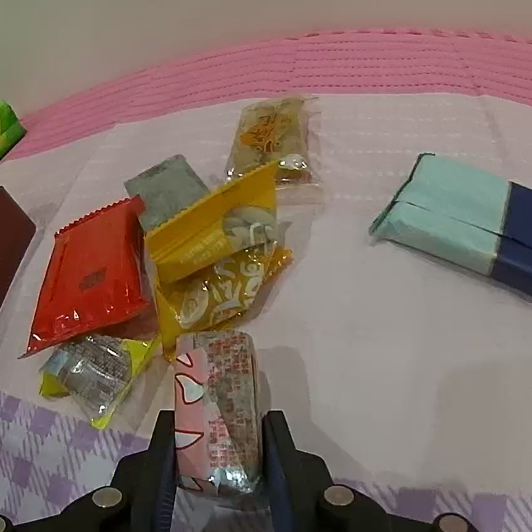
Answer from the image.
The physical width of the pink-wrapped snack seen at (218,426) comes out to 0.023 metres.
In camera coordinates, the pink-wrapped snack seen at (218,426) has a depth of 0.100 metres.
